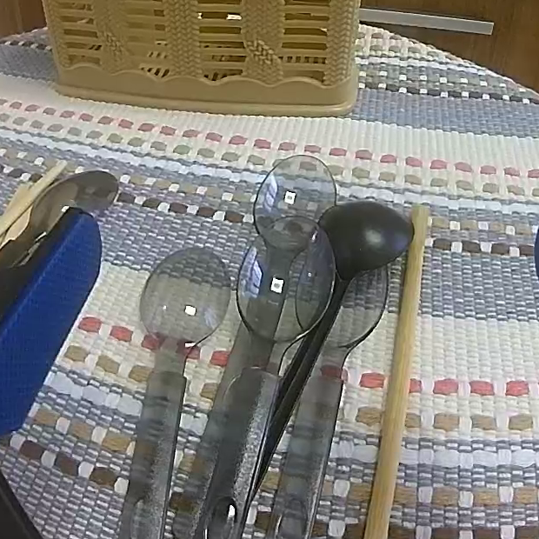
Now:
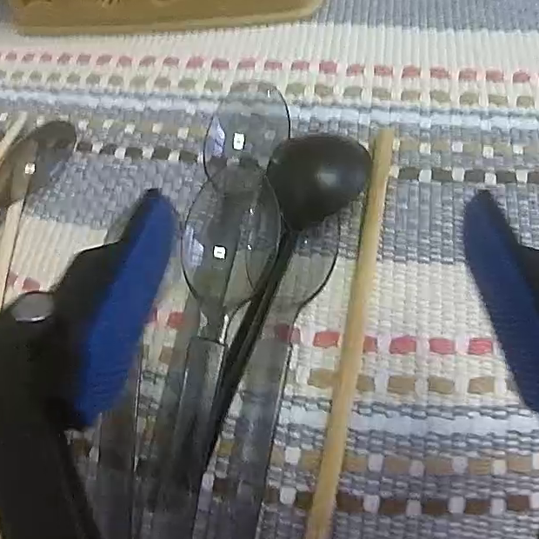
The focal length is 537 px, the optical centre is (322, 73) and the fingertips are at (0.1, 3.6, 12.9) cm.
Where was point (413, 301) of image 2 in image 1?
[452, 350]
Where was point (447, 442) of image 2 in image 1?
[493, 473]
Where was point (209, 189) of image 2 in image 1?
[259, 243]
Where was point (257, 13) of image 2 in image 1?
[297, 104]
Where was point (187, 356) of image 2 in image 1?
[233, 392]
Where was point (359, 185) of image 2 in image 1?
[401, 248]
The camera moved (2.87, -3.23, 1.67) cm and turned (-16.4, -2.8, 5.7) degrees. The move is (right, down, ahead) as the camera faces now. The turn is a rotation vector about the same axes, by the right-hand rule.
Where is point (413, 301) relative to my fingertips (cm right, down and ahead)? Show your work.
In image 1: (452, 350)
Lens distortion: too large to triangulate
Estimated depth ≈ 15.3 cm
Right of the camera ≈ 2.8 cm
Down from the camera ≈ 7.0 cm
From the fingertips = (right, down, depth) − fingertips = (2.8, 7.0, 15.3) − (0.1, 3.6, 12.9) = (2.7, 3.4, 2.4) cm
Between the fingers? no
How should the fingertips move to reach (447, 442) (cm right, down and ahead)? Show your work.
In image 1: (493, 473)
Lens distortion: significant, but it mostly cancels in the depth
Without the rotation = (493, 473) rotated by (16.4, 2.8, -5.7) degrees = (523, 259)
Shift in y = 259 − 442 = -183 px
Pixels from centre = 259 − 73 = 186 px
Depth = (focal length × move down − pixels from centre × move ahead) ÷ shift = (537 × (-3.23) − 186 × 1.67) ÷ (-183) = (-1734.51 − 310.62) ÷ (-183) = -2045.13 ÷ (-183) = 11.2 cm
Right of the camera ≈ 3.2 cm
Down from the camera ≈ 9.6 cm
From the fingertips = (right, down, depth) − fingertips = (3.2, 9.6, 11.2) − (0.1, 3.6, 12.9) = (3.1, 6.0, -1.7) cm
Between the fingers? no
